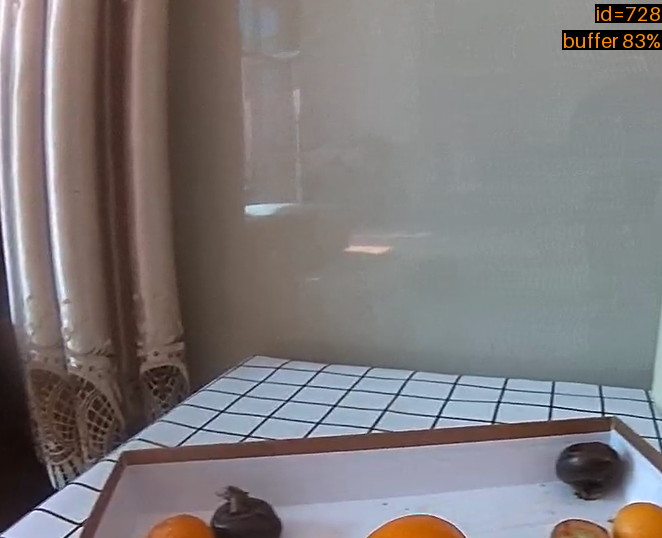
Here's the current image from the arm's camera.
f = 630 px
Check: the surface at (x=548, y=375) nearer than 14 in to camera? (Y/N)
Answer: N
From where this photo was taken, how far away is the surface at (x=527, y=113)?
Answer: 23.7 in
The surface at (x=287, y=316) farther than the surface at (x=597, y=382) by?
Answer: 4.7 in
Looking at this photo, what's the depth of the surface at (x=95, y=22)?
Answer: 24.9 in
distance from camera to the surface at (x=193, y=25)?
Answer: 28.4 in
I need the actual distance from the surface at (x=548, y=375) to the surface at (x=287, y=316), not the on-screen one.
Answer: 11.8 in
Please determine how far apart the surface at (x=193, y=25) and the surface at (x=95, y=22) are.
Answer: 5.1 in
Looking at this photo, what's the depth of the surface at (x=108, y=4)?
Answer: 25.4 in
